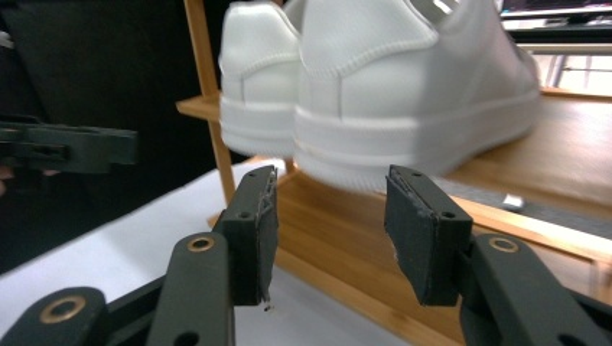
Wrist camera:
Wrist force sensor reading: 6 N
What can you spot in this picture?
There is a pair of white shoes on a wooden rack, a white surface below, and a dark gripper in front.
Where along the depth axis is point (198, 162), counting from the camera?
53.9 inches
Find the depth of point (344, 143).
6.8 inches
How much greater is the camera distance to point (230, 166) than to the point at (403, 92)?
12.6 inches
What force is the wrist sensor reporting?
The wrist sensor is reporting a force of 6 N.
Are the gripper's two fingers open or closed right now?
The two gripper fingers are open, with a gap between them.
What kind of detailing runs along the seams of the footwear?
Raised stitching lines
